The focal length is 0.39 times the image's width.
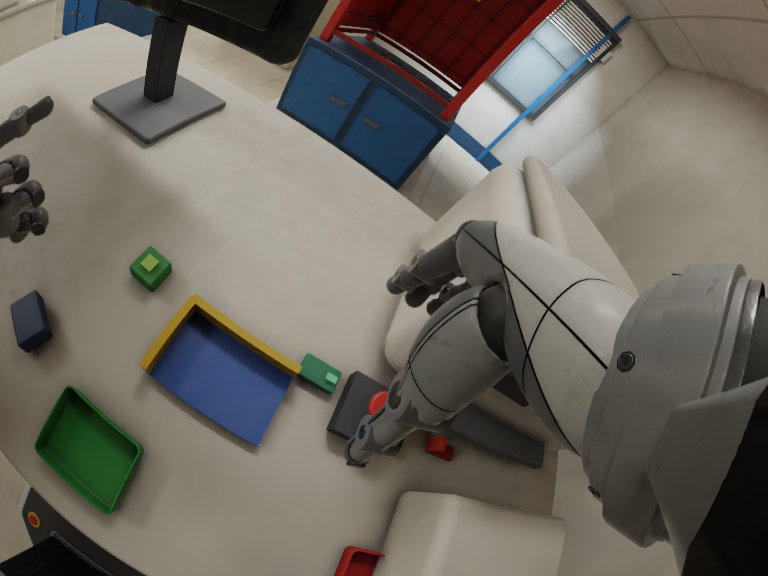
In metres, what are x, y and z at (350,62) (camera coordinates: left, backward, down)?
(0.215, -1.533, -1.449)

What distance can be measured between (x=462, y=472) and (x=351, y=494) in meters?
0.232

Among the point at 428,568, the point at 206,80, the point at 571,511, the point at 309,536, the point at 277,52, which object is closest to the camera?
the point at 428,568

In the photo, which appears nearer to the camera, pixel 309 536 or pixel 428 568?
pixel 428 568

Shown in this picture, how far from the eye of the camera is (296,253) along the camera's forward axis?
1.710 ft

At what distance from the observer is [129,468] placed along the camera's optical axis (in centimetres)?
22.2

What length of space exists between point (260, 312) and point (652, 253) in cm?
233.2

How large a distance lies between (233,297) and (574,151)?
426.5 centimetres

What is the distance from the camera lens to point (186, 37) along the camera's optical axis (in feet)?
6.181

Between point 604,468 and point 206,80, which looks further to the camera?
point 206,80

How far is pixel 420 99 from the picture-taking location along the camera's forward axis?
1.703m

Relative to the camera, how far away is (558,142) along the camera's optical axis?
126.21 inches

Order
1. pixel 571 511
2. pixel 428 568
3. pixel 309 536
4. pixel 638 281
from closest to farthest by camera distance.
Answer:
pixel 428 568 < pixel 309 536 < pixel 571 511 < pixel 638 281

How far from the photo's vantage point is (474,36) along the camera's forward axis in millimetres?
1812

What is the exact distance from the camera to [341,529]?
328 mm

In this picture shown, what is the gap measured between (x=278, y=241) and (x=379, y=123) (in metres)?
1.644

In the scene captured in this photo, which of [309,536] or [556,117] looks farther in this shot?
[556,117]

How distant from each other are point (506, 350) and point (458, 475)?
0.530 m

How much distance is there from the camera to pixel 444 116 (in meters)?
1.693

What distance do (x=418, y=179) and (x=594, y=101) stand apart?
2.757m

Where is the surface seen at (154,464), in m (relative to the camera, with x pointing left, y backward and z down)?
(0.285, -0.247, 0.219)

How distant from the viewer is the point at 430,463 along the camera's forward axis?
458mm

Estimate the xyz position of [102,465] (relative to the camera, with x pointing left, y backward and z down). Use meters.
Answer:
(0.345, -0.201, 0.218)
